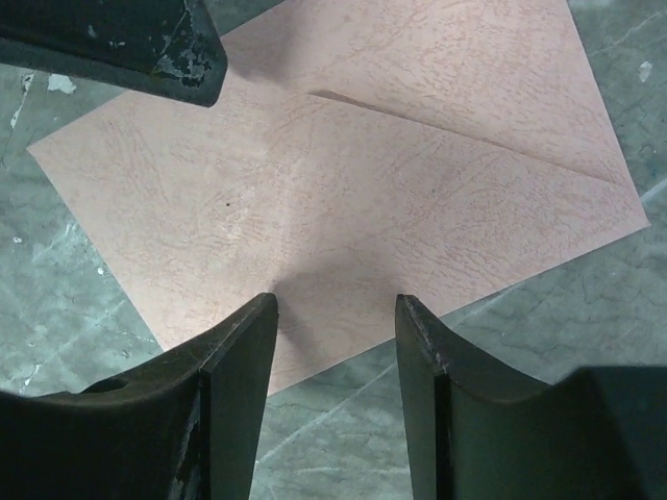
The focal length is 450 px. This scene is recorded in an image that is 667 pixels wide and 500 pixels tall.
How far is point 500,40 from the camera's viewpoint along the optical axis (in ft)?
0.43

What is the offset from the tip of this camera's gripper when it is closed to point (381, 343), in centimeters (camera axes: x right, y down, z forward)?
(1.6, 1.4, 0.5)

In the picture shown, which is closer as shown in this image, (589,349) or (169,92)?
(169,92)

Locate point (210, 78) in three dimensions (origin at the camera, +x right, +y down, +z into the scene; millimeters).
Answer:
(-29, -40, 107)

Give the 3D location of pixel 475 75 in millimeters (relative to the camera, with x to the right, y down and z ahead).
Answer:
(43, -52, 133)

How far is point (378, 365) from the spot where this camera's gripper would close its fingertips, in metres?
0.03

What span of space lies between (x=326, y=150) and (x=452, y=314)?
0.224ft

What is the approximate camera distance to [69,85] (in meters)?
0.14

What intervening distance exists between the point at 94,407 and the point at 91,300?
128mm

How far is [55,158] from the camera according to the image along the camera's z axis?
0.485 feet

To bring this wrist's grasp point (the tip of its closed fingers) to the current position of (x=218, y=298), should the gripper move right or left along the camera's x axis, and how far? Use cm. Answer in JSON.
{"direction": "left", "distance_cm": 4.0}

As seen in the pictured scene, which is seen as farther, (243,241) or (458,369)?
(243,241)

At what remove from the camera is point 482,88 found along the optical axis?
0.13m

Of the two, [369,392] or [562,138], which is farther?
[369,392]

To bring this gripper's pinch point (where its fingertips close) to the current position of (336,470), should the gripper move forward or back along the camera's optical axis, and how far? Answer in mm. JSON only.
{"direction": "forward", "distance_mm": 21}

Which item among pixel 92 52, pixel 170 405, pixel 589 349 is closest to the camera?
pixel 170 405

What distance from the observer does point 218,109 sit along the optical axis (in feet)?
0.46

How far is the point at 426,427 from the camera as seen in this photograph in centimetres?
8.3

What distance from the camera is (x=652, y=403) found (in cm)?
3.1

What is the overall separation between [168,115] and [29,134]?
46 mm

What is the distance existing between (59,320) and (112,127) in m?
0.07

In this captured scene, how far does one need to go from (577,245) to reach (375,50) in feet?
0.29

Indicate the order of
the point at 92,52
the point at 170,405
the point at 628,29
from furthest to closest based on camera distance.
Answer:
the point at 628,29 > the point at 92,52 > the point at 170,405

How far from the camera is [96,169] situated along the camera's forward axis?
0.484ft

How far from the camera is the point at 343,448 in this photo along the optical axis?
16.8cm

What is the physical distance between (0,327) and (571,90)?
0.21m

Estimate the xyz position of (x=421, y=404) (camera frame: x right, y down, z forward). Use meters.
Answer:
(0.017, 0.030, 0.088)
